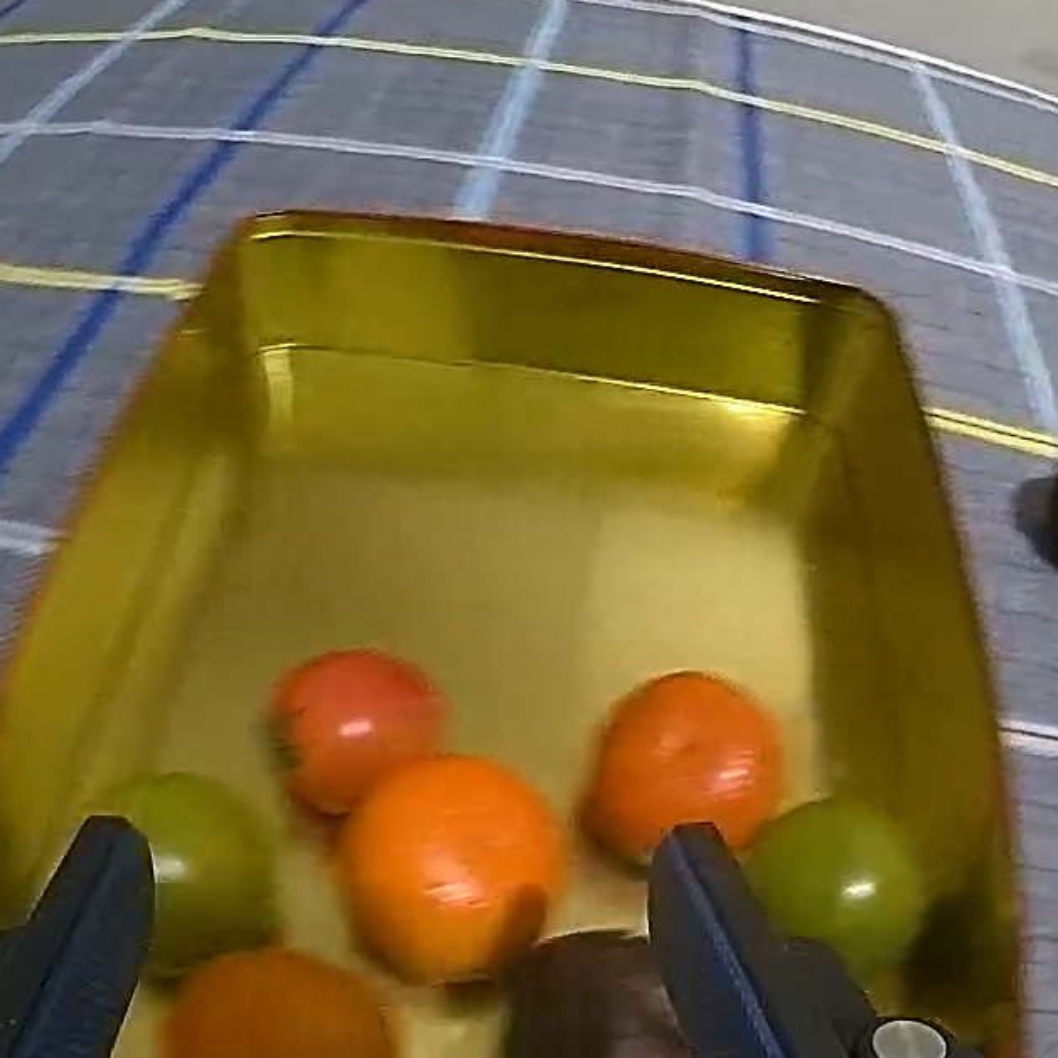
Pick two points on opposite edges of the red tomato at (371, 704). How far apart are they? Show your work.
Physical size ~ 3.3 cm
Opposite edges: (282, 769), (421, 670)
Size in the image = sqrt((421 - 282)**2 + (769 - 670)**2) = 171 px
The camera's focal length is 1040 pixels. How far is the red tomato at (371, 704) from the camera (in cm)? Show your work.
Distance = focal length * physical size / size in the image = 1040 * 3.3 / 171 = 20.1 cm
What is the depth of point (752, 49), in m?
0.475
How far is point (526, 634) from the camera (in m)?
0.237
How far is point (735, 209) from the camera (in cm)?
36.1
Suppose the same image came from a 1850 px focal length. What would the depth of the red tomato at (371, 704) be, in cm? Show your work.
Distance = focal length * physical size / size in the image = 1850 * 3.3 / 171 = 35.7 cm
